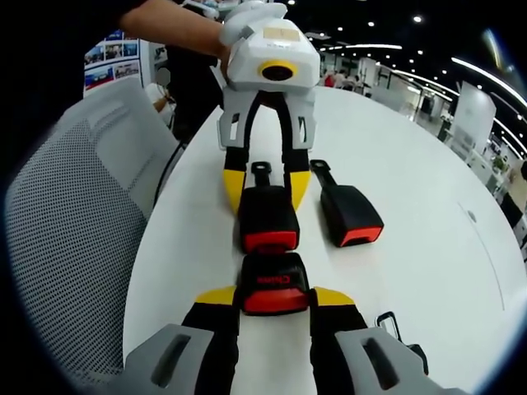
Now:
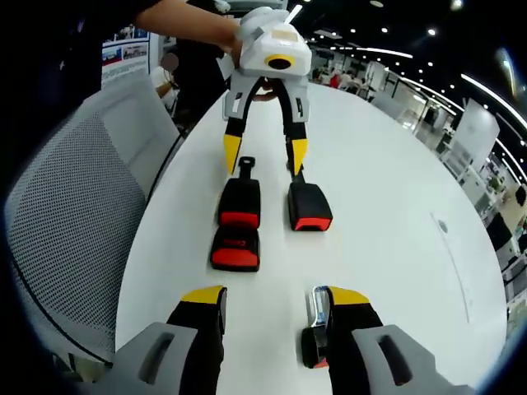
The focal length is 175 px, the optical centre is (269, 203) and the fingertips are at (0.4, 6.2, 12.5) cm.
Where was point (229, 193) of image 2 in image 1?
[248, 208]
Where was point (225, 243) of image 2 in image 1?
[260, 284]
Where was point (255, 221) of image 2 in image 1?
[292, 241]
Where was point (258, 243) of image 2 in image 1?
[305, 274]
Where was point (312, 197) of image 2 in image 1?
[355, 204]
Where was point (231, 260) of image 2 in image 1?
[271, 303]
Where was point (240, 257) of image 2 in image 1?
[285, 299]
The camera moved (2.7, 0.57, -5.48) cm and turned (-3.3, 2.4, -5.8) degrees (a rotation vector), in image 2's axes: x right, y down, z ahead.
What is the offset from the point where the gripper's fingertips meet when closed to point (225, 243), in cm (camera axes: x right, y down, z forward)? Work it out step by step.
Match in image 1: (260, 284)
Lens distortion: small
Without the rotation = (260, 284) rotated by (3.3, -2.4, 5.8) degrees = (245, 271)
Shift in y = 271 − 243 = 28 px
Pixels from centre = 271 − 203 = 68 px
Depth = (focal length × move down − pixels from centre × move ahead) / shift = (175 × 0.57 − 68 × (-5.48)) / 28 = (99.75 − (-372.64)) / 28 = 472.39 / 28 = 16.9 cm
Right of the camera ≈ -4.5 cm
Down from the camera ≈ 4.0 cm
Offset = (right, down, depth) − fingertips = (-4.5, 4.0, 16.9) − (0.4, 6.2, 12.5) = (-4.9, -2.2, 4.4) cm
If I closed now, would that point be between the fingertips? no
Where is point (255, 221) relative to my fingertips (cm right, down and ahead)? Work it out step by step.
Match in image 1: (292, 241)
Lens distortion: small
Without the rotation = (292, 241) rotated by (3.3, -2.4, 5.8) degrees = (281, 232)
Shift in x = 281 − 255 = 26 px
Pixels from centre = 281 − 269 = 12 px
Depth = (focal length × move right − pixels from centre × move ahead) / shift = (175 × 2.7 − 12 × (-5.48)) / 26 = (472.5 − (-65.76)) / 26 = 538.26 / 26 = 20.7 cm
Right of the camera = (x − centre x) × depth / focal length = (255 − 269) × 20.7 / 175 = -1.7 cm
Down from the camera = (y − centre y) × depth / focal length = (221 − 203) × 20.7 / 175 = 2.1 cm
Offset = (right, down, depth) − fingertips = (-1.7, 2.1, 20.7) − (0.4, 6.2, 12.5) = (-2.1, -4.1, 8.2) cm
If I closed now, would that point be between the fingertips? no
